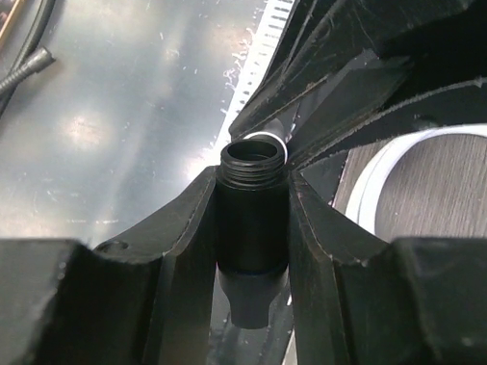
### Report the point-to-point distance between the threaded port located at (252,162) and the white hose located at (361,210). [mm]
247

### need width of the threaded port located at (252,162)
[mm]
19

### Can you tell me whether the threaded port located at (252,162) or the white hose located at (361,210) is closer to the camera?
threaded port

